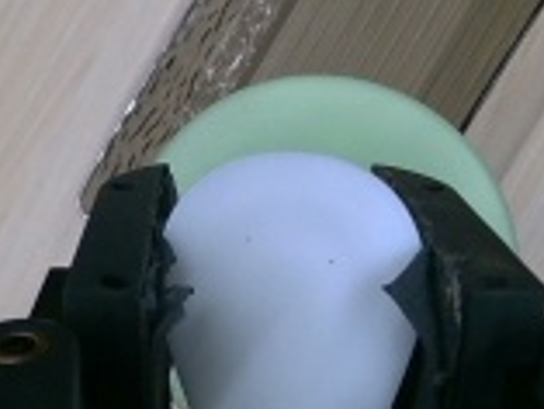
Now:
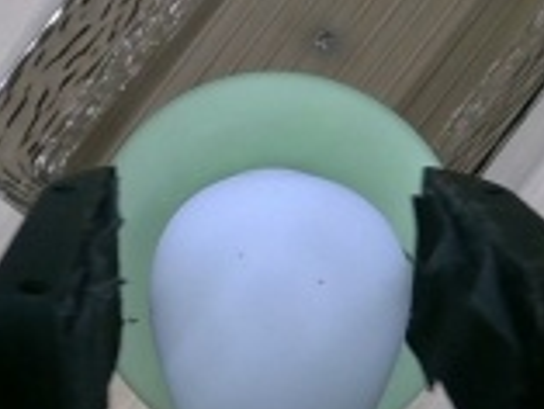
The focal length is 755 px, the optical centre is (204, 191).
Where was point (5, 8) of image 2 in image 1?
[99, 98]
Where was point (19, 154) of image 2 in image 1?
hidden
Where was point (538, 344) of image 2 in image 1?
on the gripper
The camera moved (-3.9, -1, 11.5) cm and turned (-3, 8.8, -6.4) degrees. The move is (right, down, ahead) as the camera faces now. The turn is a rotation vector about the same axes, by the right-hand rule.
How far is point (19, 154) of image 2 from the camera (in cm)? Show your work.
Match in image 1: hidden, so can't triangulate
Depth by eye ≈ 32.2 cm
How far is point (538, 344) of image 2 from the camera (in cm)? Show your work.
Match in image 1: it moves with the camera, so can't triangulate
Depth by eye ≈ 7.4 cm
